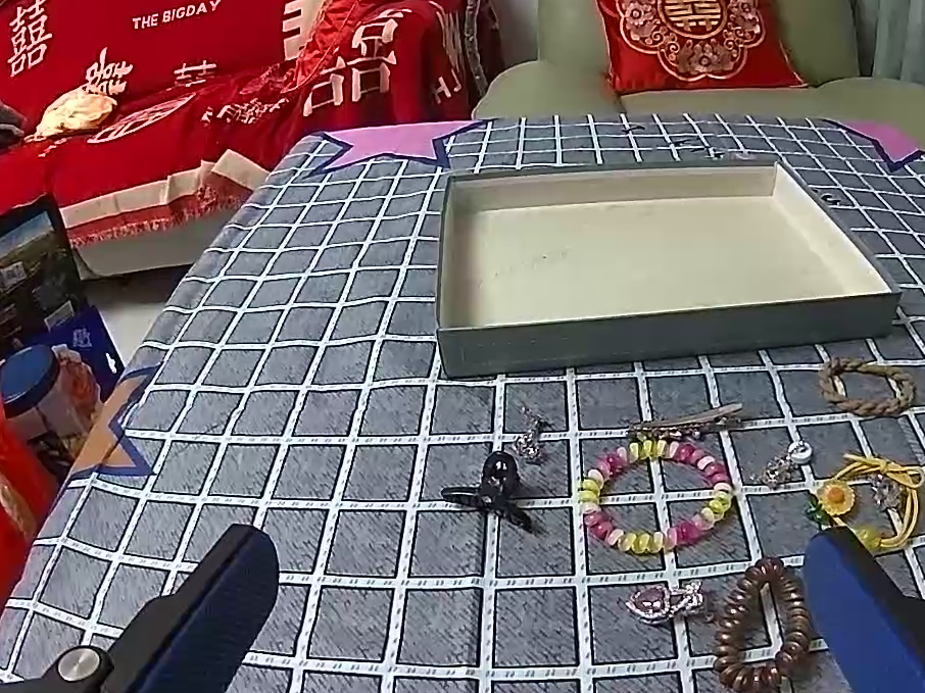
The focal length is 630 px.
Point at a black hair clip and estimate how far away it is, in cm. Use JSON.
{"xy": [499, 478], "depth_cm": 28.6}
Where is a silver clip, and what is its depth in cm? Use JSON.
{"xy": [686, 427], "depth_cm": 31.9}
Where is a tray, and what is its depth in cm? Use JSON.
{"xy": [562, 265], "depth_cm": 44.2}
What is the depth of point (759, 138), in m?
0.646
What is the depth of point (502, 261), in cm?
44.9
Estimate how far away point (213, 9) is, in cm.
141.7
